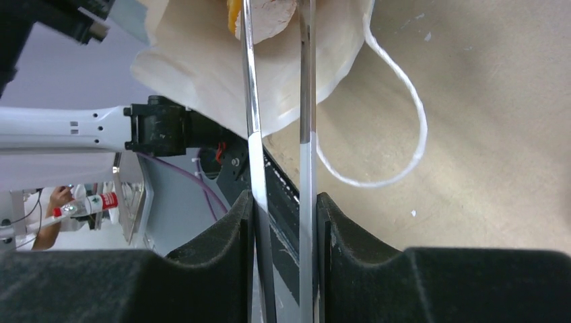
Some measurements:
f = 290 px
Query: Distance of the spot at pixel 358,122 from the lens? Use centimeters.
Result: ~32.1 centimeters
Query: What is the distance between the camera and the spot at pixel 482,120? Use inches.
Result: ~9.3 inches
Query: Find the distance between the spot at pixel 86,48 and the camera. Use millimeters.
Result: ~571 millimeters
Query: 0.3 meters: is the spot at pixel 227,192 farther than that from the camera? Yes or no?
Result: yes
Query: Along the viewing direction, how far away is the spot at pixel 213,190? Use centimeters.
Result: ~55.2 centimeters
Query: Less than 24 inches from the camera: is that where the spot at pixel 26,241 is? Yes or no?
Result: no
